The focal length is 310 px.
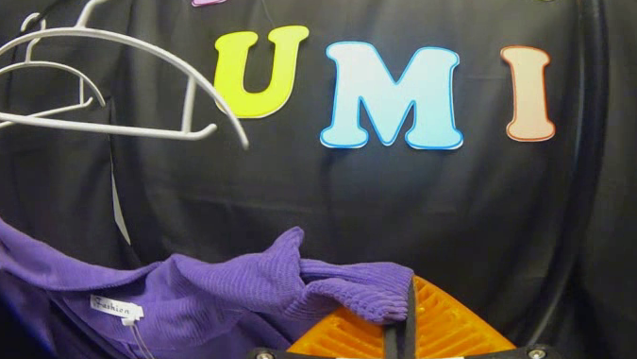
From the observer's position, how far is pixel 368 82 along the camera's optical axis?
0.73 meters

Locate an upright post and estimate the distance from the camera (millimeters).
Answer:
(592, 113), 551 millimeters

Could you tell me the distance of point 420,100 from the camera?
697 mm

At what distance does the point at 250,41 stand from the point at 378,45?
0.40 m

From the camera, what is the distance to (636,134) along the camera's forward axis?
0.41 m

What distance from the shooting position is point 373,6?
2.380 feet

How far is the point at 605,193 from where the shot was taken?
53.4 cm

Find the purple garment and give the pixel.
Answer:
[219,294]

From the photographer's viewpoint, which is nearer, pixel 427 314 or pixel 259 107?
pixel 427 314

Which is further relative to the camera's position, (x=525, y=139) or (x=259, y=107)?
(x=259, y=107)

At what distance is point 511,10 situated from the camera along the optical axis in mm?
617

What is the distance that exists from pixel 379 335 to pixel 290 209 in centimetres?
69.1

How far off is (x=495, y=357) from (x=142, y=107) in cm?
112.8

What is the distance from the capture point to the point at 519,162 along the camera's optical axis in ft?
2.20

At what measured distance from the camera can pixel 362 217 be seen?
751mm

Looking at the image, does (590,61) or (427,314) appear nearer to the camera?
(427,314)

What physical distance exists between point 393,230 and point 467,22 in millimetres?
688

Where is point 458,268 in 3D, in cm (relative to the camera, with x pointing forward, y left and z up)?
(74.1, -36.8, -29.5)

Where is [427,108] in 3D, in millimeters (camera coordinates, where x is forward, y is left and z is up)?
(694, -270, 201)
